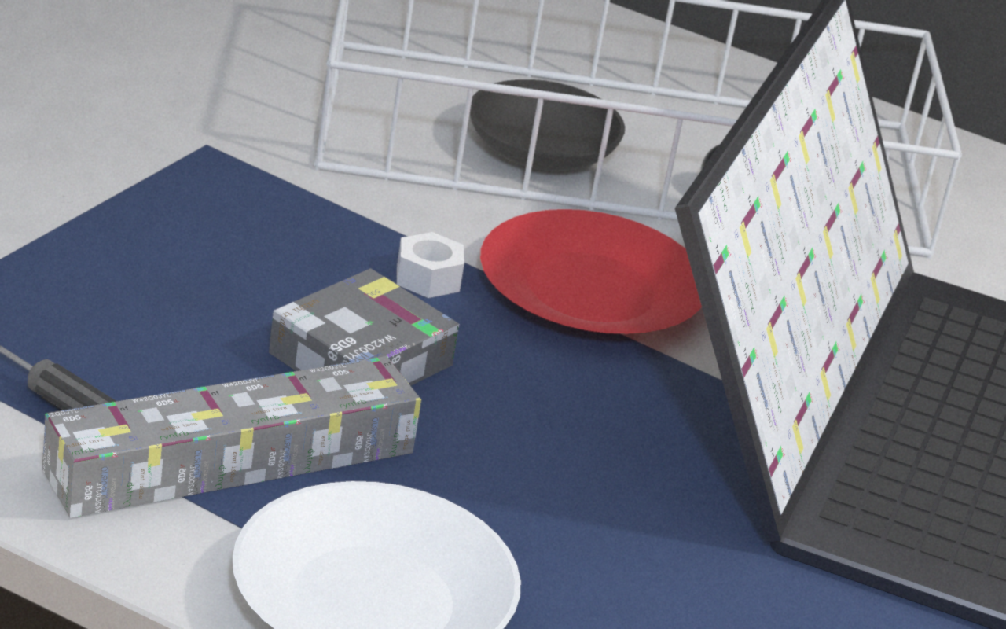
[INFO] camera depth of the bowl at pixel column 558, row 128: 1.70 meters
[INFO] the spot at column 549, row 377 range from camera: 1.45 meters
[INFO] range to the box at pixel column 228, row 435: 1.29 meters
